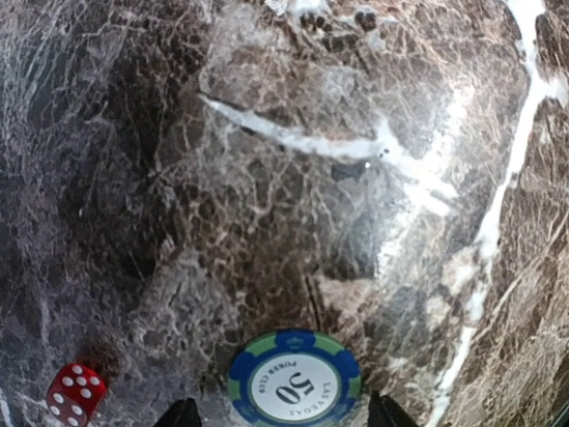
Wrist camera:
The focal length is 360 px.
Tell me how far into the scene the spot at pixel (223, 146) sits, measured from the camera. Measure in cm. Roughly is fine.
Approx. 9 centimeters
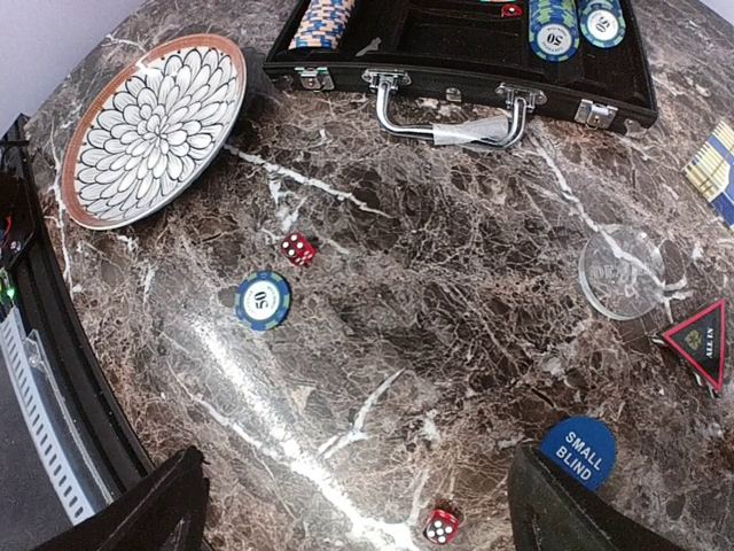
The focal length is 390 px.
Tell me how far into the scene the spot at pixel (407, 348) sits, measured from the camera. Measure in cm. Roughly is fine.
Approx. 23 centimeters
